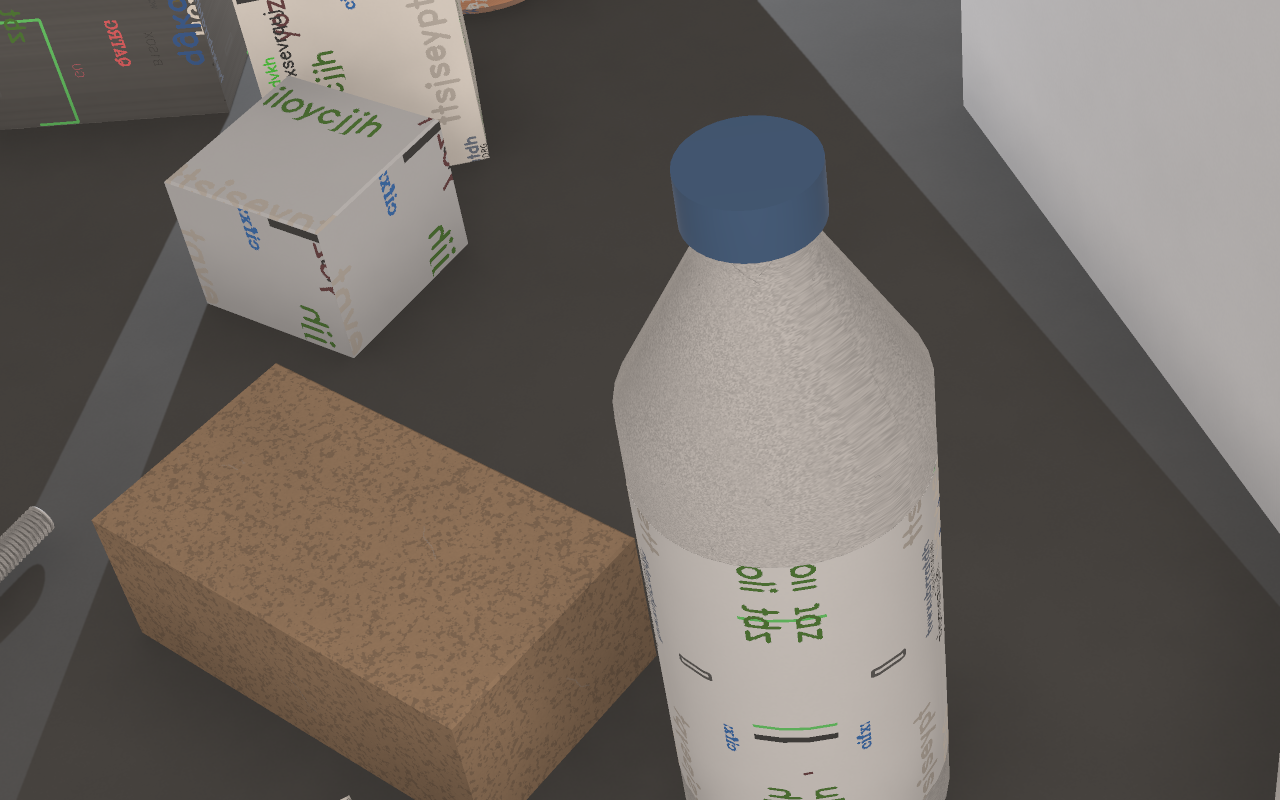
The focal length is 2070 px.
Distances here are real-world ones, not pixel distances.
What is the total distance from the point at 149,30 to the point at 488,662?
13.81 inches

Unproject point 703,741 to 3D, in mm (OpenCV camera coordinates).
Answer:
(15, 80, 487)

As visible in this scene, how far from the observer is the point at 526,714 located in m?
0.52

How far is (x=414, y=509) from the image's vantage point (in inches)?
21.66

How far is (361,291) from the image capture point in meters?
0.66

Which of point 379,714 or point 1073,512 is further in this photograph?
point 1073,512

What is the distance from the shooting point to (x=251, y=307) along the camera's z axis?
68.7cm

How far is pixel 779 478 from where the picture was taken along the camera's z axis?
41.4 centimetres

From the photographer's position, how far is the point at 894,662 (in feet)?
1.51

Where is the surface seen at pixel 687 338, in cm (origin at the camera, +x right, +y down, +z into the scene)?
(0.9, -1.2, 41.4)

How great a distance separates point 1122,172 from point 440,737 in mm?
262

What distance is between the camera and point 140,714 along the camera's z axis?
1.888 feet

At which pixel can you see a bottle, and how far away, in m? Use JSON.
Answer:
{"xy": [785, 492], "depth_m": 0.415}

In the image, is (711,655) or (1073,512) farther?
(1073,512)

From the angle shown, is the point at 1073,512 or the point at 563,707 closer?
the point at 563,707

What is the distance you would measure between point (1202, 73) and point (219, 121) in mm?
392

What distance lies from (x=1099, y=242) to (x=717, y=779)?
0.24m

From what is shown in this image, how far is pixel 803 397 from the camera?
0.41 m
